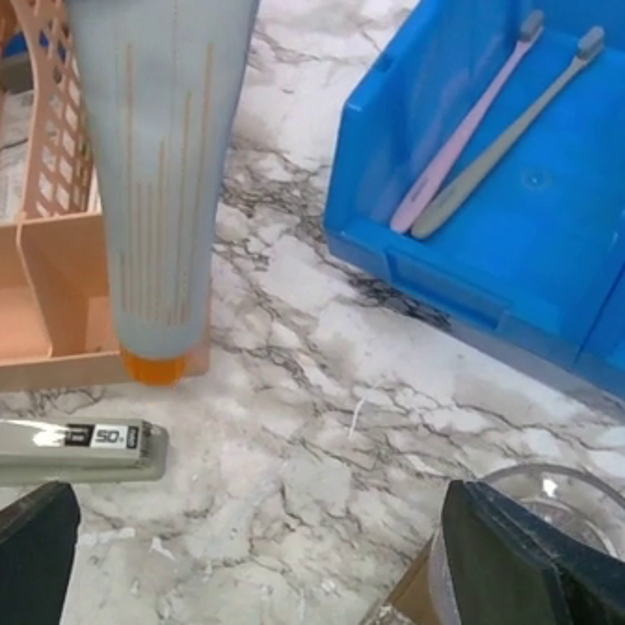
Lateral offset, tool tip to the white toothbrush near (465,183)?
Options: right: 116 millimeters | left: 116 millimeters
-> right: 116 millimeters
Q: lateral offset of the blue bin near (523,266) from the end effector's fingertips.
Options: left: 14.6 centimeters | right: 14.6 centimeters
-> right: 14.6 centimeters
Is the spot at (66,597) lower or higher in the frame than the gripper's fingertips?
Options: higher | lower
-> lower
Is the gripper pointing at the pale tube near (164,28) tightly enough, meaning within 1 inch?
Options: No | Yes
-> No
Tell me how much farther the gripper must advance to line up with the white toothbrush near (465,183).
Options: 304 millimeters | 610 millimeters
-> 304 millimeters
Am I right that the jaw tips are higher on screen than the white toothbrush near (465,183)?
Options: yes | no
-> no
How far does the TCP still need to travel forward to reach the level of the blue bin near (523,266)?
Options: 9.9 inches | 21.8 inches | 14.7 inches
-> 9.9 inches
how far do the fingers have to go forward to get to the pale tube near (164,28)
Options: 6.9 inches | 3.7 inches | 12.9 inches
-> 3.7 inches
